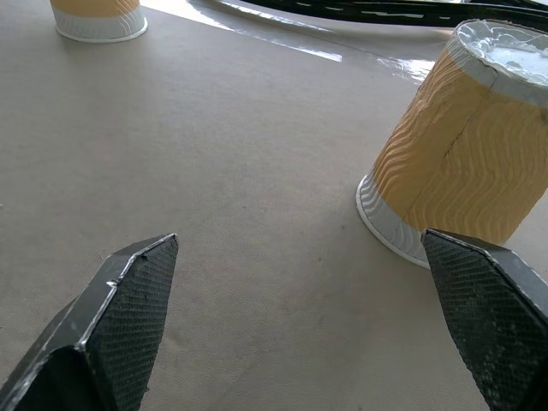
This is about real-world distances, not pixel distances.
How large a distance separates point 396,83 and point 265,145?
0.130m

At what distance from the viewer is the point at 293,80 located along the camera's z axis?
23.7cm

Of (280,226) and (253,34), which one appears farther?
(253,34)

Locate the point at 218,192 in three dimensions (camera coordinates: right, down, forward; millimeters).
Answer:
(-24, -6, 163)

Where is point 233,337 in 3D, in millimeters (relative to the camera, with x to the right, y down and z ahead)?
(-12, 46, 118)

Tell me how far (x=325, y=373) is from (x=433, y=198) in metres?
0.078

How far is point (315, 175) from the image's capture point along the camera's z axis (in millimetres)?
176

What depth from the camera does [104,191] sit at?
0.158m

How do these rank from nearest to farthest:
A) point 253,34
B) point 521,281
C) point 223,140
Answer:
point 521,281 → point 223,140 → point 253,34

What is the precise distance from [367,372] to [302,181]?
9.1 centimetres

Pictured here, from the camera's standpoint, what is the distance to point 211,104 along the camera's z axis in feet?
0.690

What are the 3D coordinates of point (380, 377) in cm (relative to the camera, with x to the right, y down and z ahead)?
(3.7, 5.7, 11.2)

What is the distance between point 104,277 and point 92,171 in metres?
0.112

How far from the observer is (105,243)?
0.458 ft

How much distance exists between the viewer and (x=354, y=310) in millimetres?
129

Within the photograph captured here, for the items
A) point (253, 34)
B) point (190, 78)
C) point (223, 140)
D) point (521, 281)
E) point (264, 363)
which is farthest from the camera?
point (253, 34)

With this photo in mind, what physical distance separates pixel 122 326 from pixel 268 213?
95 mm

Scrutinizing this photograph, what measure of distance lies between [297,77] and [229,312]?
0.178 meters

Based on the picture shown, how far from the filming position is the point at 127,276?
7.2 cm

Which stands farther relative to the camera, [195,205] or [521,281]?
[195,205]

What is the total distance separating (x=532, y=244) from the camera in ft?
0.511

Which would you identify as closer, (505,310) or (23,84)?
(505,310)

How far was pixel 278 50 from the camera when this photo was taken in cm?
26.6
